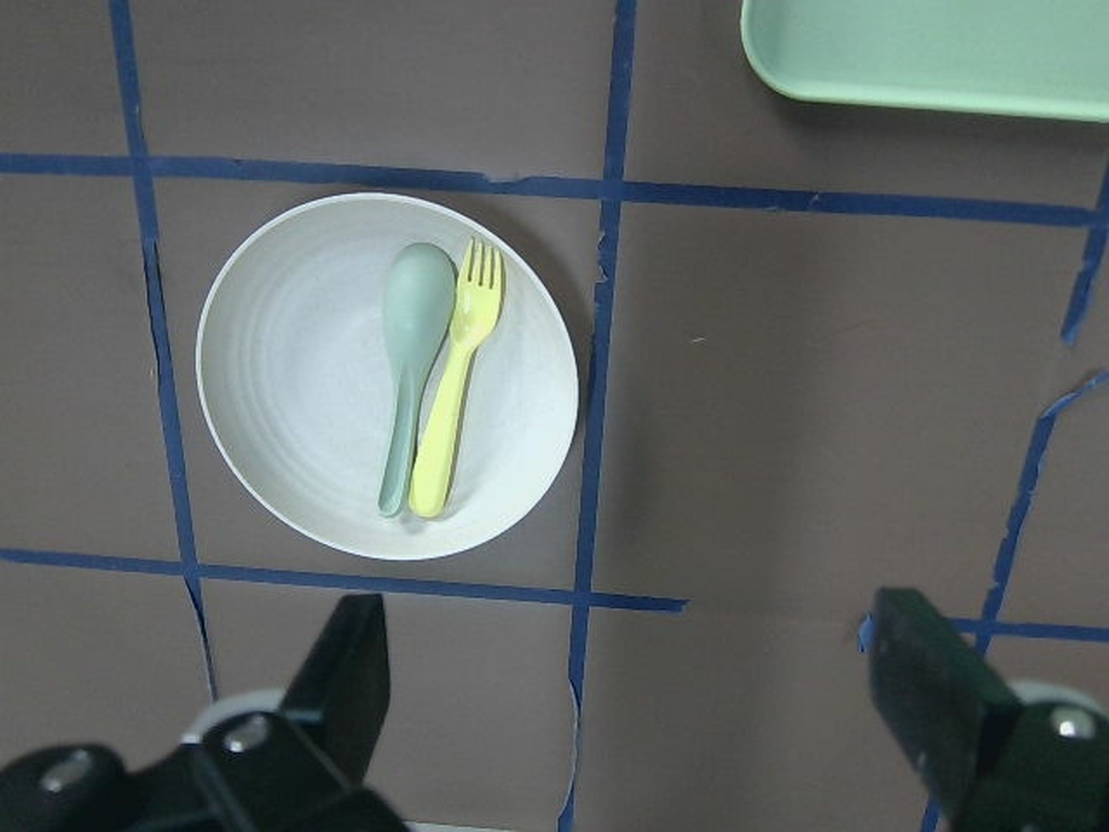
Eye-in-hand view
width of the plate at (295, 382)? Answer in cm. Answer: 20 centimeters.
